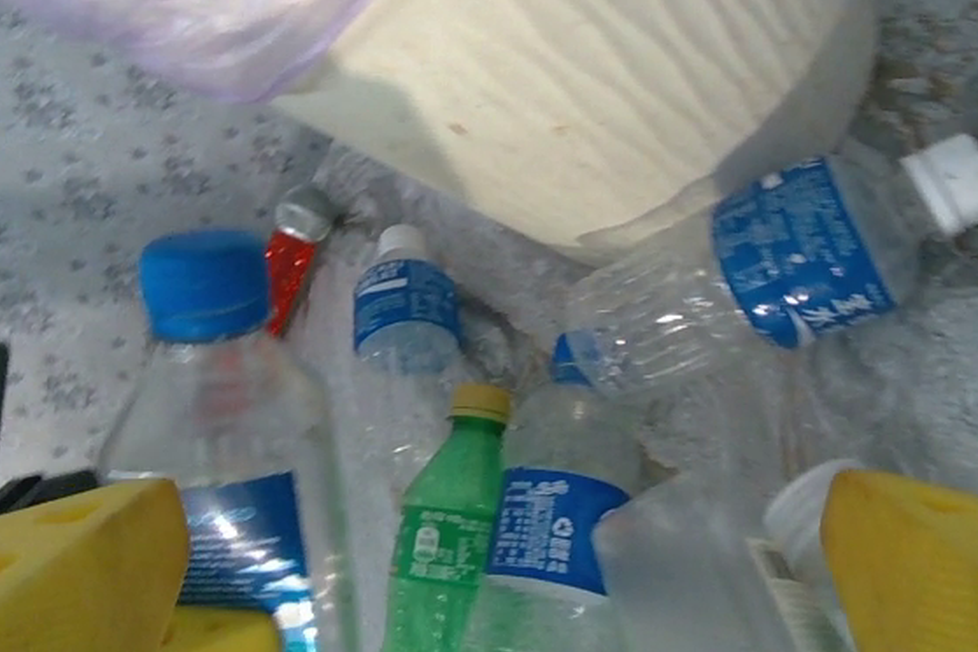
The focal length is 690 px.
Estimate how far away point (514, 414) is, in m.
0.31
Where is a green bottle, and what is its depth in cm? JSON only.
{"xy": [451, 502], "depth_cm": 30.7}
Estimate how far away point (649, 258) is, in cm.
27.8
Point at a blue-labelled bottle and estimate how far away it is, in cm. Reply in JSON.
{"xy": [225, 416], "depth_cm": 16.2}
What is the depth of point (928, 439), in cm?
23.8
